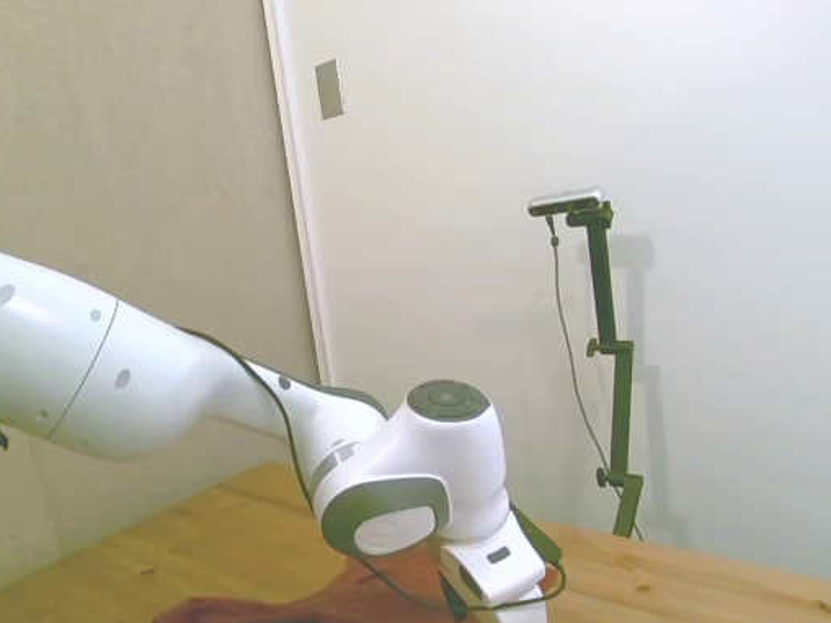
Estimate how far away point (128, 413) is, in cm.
41.3
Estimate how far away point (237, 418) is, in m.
0.575
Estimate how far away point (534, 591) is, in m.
0.573
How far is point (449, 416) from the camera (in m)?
0.515
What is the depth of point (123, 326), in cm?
41.4
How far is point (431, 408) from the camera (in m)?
0.524
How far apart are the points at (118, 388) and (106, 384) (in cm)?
0.8
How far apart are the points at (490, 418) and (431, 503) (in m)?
0.086
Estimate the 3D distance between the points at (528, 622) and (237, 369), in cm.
33.9
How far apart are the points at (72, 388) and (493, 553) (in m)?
0.377
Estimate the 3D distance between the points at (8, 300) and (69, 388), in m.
0.062
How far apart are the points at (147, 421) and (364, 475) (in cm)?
18.2
